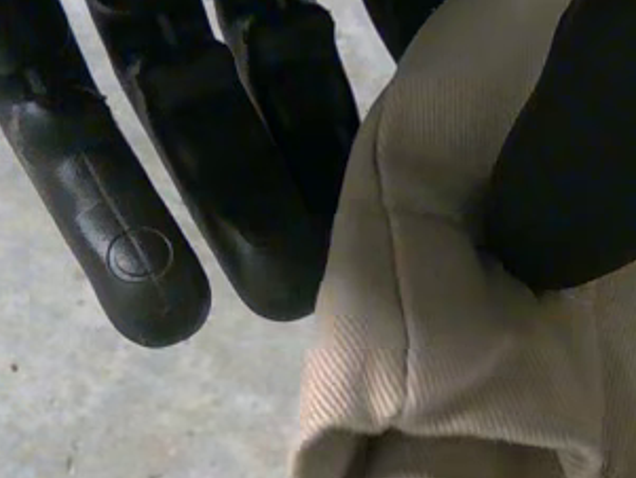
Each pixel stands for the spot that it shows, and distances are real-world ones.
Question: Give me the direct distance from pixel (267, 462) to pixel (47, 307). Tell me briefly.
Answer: The distance from pixel (267, 462) to pixel (47, 307) is 168 mm.

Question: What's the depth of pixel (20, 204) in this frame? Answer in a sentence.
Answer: In this image, the depth of pixel (20, 204) is roughly 540 mm.

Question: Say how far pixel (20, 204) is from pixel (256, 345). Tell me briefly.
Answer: Pixel (20, 204) and pixel (256, 345) are 174 mm apart.

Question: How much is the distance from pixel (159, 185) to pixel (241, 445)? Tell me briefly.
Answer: The Euclidean distance from pixel (159, 185) to pixel (241, 445) measures 178 mm.

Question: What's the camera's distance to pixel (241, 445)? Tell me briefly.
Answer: The camera sees pixel (241, 445) at a depth of 519 mm.

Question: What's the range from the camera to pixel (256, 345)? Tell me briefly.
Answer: Pixel (256, 345) sits 536 mm from the camera.

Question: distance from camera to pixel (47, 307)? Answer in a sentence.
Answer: The estimated depth of pixel (47, 307) from the camera is 525 mm.

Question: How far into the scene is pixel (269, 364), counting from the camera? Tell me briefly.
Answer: Pixel (269, 364) lies at roughly 533 mm from the camera.

